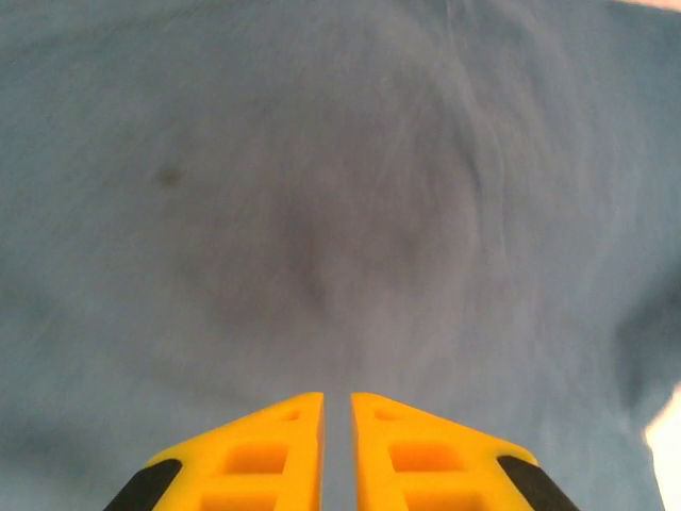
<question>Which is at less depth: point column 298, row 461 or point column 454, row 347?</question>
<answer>point column 298, row 461</answer>
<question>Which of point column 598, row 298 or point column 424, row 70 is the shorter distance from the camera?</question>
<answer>point column 424, row 70</answer>
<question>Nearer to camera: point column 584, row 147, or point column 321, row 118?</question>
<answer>point column 321, row 118</answer>
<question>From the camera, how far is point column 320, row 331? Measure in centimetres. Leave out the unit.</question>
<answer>11.4</answer>
